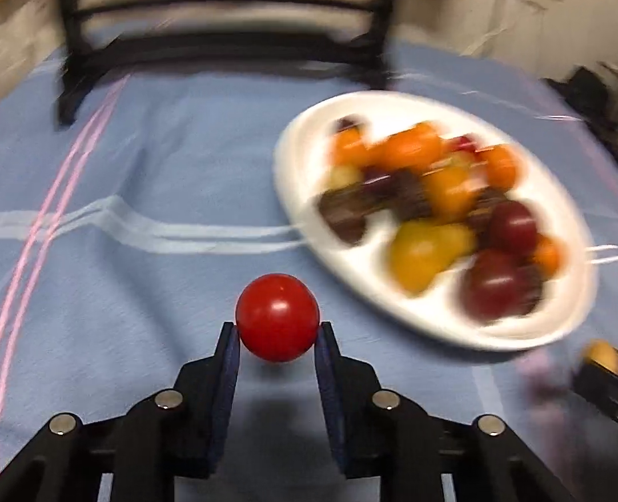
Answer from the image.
Quick one: how much further out is the blue striped tablecloth seen at (143, 284) than the small glossy red cherry tomato seen at (278, 318)?
A: 0.7 inches
B: 1.8 inches
C: 2.9 inches
D: 1.1 inches
Answer: C: 2.9 inches
Tell me the distance from the viewpoint to the spot at (21, 263).
A: 3.9 inches
B: 11.3 inches
C: 2.3 inches
D: 6.6 inches
Answer: D: 6.6 inches
Please report the distance between the lens and the spot at (460, 415).
A: 19.9 inches
B: 11.3 inches
C: 3.7 inches
D: 6.4 inches
Answer: D: 6.4 inches
Looking at this photo, would you say the spot at (418, 8) is nearer to the camera than the spot at (173, 143)?
A: No
B: Yes
Answer: A: No
Quick sanity check: the spot at (403, 2) more than 70 inches out from the camera?
A: Yes
B: No
Answer: B: No
How far does the spot at (418, 115) lie from the point of view of this shot?
A: 22.7 inches
B: 77.6 inches
C: 12.2 inches
D: 41.9 inches
Answer: C: 12.2 inches
